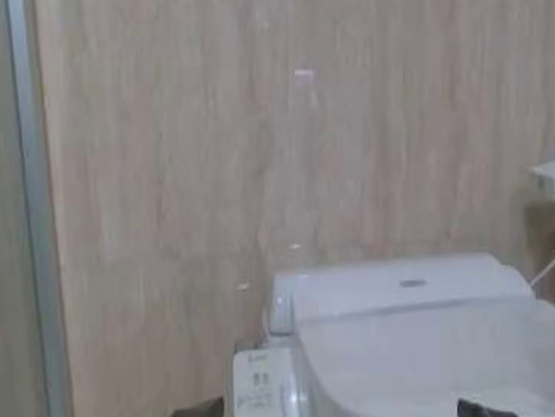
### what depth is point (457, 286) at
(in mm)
730 mm.

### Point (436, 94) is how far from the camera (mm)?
988 mm.

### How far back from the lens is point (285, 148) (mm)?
984 mm.

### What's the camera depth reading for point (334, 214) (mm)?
1000 mm.

